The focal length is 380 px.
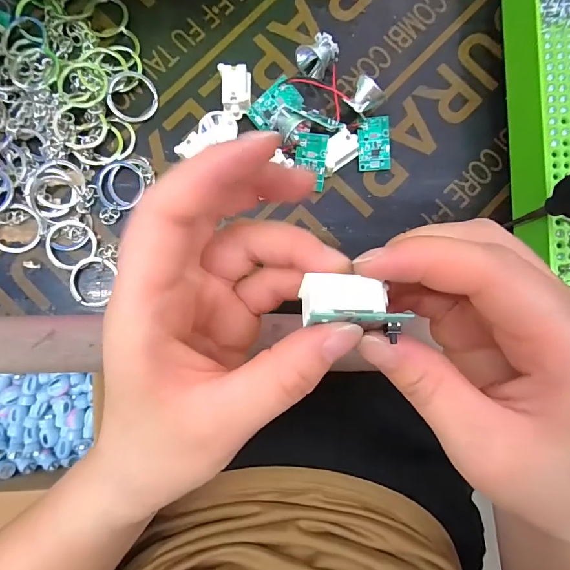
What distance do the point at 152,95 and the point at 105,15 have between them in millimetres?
64

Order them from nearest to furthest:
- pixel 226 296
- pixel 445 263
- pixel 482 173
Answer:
1. pixel 445 263
2. pixel 226 296
3. pixel 482 173

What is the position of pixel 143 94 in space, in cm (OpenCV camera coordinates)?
(-9.0, -12.1, 23.8)

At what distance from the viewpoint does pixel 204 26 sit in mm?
244

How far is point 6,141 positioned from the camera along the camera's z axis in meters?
0.228

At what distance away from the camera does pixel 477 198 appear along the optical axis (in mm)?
238

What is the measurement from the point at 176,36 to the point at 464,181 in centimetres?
20.8

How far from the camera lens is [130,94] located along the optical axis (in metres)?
0.239

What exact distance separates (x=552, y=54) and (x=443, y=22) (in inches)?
2.76

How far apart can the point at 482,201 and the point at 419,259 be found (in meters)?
0.159

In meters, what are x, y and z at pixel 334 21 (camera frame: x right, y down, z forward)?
(0.033, -0.174, 0.247)

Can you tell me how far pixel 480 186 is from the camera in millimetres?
239

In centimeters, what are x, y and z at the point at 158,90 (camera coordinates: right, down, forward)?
(-8.0, -12.3, 23.8)

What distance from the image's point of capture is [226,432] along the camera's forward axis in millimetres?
117

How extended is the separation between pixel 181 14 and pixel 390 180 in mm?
173

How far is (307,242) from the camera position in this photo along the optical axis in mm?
136

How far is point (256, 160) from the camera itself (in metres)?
0.112

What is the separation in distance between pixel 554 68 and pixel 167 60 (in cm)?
24.4

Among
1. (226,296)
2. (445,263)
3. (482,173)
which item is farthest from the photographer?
(482,173)

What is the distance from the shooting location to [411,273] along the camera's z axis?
0.114 m

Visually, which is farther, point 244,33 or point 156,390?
point 244,33

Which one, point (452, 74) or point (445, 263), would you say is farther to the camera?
point (452, 74)
